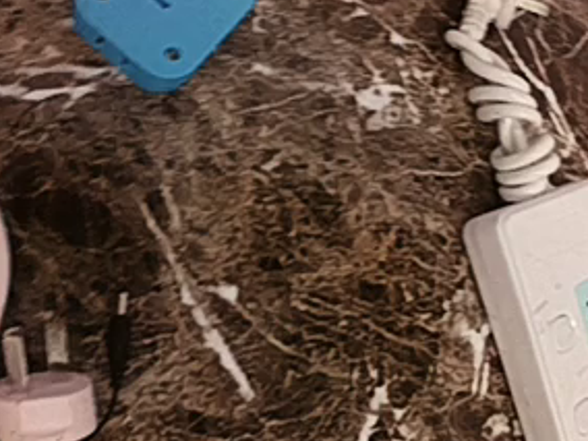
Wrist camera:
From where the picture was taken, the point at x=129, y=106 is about 265 mm away.
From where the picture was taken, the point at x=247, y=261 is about 275 mm away.
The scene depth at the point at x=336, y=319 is 287 mm.
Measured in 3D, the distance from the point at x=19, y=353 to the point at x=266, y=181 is 122 mm.
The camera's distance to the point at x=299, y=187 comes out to 291 mm.
